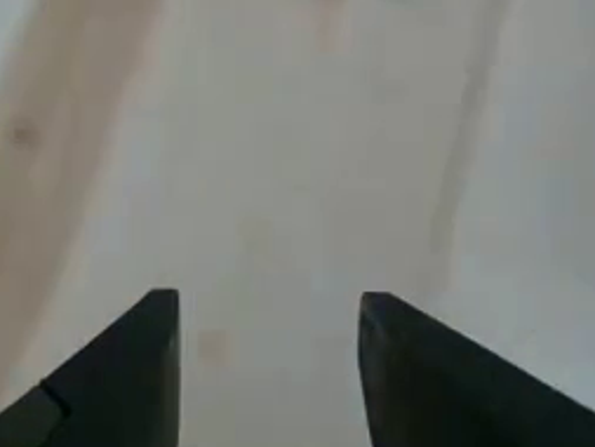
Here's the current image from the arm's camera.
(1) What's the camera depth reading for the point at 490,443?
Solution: 70mm
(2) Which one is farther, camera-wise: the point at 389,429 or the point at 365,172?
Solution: The point at 365,172
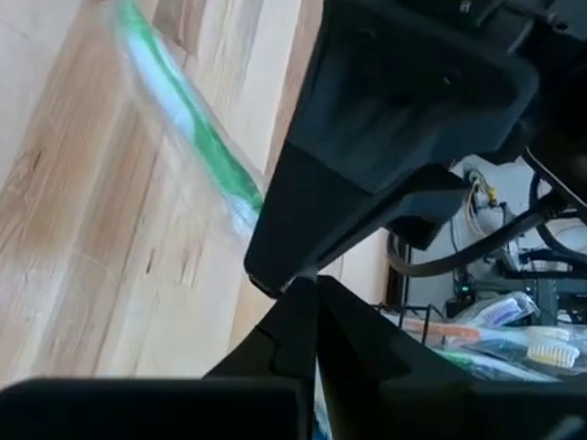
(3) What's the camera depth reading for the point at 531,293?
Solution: 2810mm
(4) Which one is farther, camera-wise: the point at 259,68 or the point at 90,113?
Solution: The point at 259,68
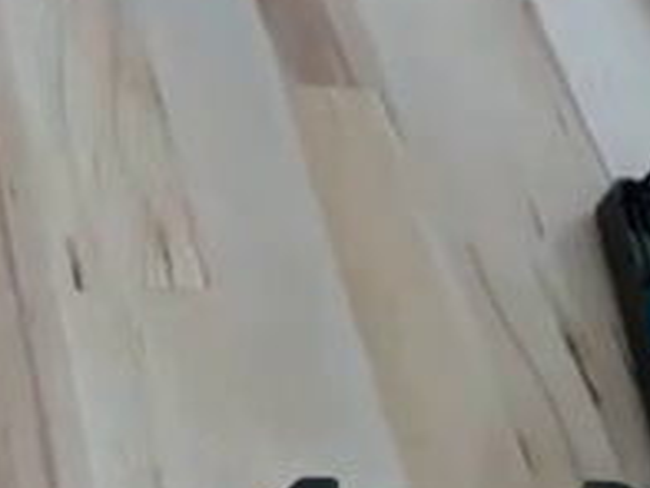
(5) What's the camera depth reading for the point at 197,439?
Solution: 280mm
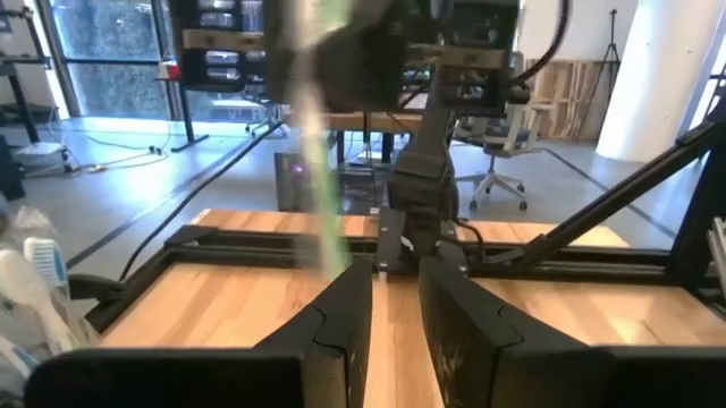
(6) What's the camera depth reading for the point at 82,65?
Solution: 4314mm
